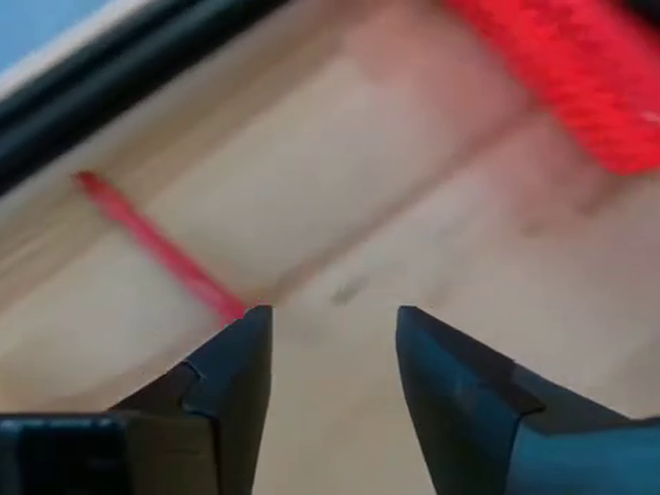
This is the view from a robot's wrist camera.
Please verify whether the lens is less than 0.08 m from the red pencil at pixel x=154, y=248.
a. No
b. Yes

a. No

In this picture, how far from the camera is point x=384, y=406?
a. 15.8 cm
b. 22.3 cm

a. 15.8 cm

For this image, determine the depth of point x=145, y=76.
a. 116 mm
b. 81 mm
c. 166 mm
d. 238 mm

c. 166 mm

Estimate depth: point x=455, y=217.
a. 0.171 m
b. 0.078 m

a. 0.171 m

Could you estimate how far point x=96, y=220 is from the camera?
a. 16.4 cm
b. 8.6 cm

a. 16.4 cm

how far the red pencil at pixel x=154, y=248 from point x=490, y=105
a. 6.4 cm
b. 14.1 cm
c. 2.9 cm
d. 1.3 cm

b. 14.1 cm

